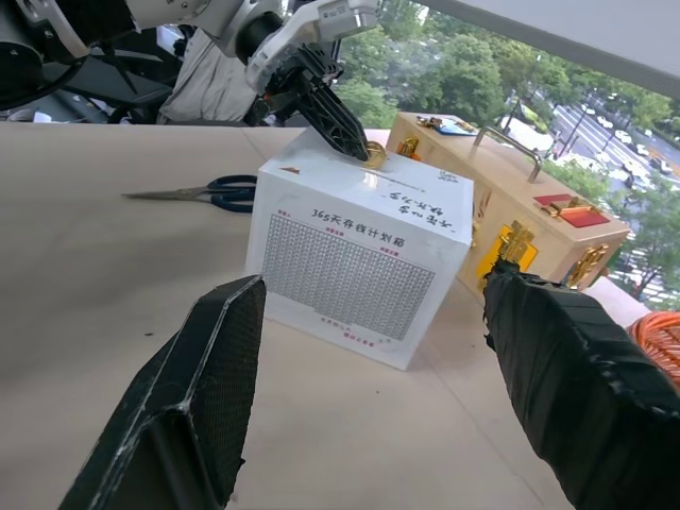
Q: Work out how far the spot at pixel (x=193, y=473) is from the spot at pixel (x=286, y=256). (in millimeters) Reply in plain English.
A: Straight-line distance, the spot at pixel (x=193, y=473) to the spot at pixel (x=286, y=256): 279 millimetres.
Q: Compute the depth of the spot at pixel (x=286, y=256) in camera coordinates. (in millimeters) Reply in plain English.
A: The depth of the spot at pixel (x=286, y=256) is 340 millimetres.
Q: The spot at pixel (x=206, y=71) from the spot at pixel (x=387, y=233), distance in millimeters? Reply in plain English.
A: The straight-line distance between the spot at pixel (x=206, y=71) and the spot at pixel (x=387, y=233) is 911 millimetres.
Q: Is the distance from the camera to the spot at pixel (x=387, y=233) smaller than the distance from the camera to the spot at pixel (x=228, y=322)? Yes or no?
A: no
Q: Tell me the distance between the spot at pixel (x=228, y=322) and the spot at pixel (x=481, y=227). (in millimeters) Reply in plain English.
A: As the crow flies, the spot at pixel (x=228, y=322) to the spot at pixel (x=481, y=227) is 417 millimetres.
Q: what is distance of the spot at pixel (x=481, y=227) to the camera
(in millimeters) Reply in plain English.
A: The z-distance from the camera to the spot at pixel (x=481, y=227) is 451 millimetres.
